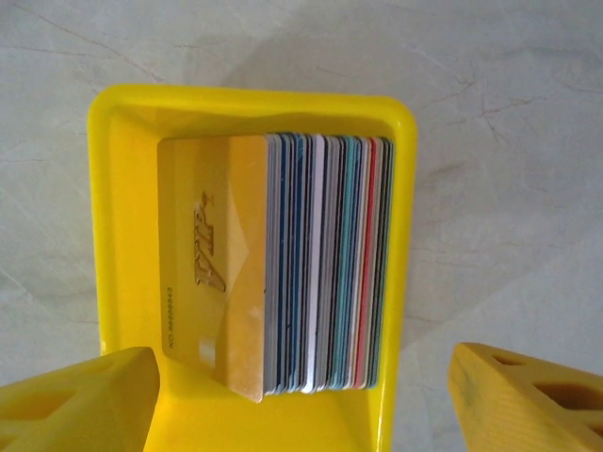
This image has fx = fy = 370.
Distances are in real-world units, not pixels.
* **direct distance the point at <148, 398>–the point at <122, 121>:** 76 millimeters
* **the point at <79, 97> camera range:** 138 millimeters
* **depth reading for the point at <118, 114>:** 104 millimeters
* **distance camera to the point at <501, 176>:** 158 millimeters
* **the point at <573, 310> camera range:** 175 millimeters
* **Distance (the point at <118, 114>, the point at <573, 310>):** 208 millimeters
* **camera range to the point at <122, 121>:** 107 millimeters
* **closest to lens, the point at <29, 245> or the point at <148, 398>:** the point at <148, 398>
